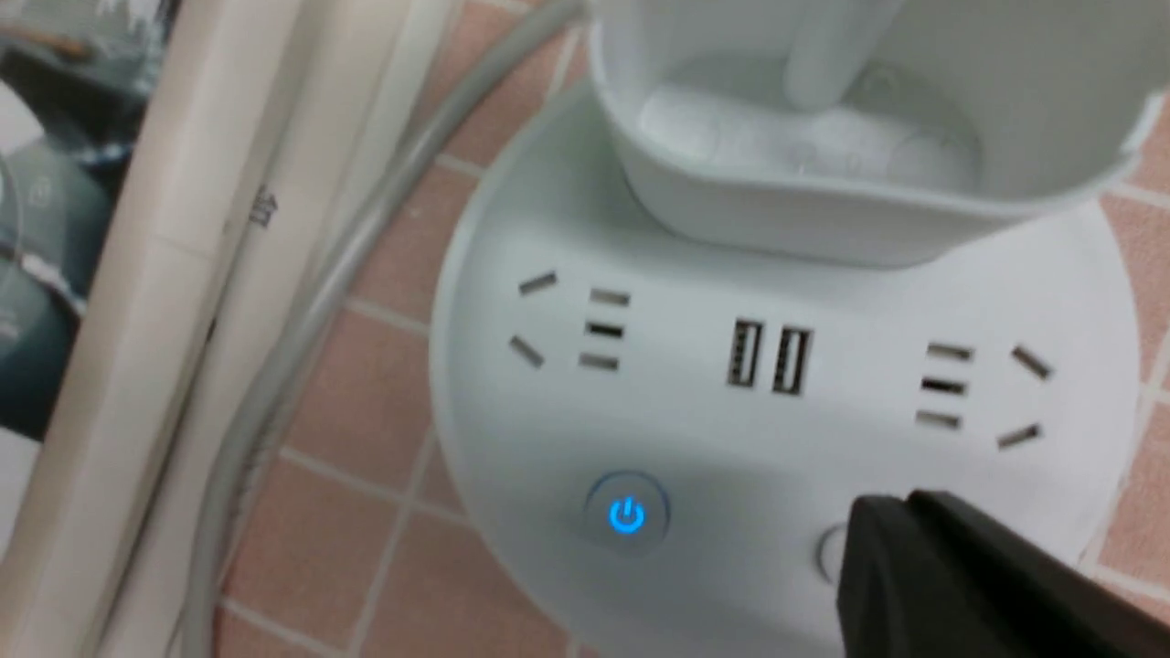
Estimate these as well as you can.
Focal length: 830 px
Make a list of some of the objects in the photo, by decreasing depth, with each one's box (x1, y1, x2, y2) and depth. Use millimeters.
1. gray cable: [182, 0, 582, 658]; 187 mm
2. white round power strip: [431, 87, 1139, 658]; 157 mm
3. white plastic container: [590, 0, 1170, 267]; 155 mm

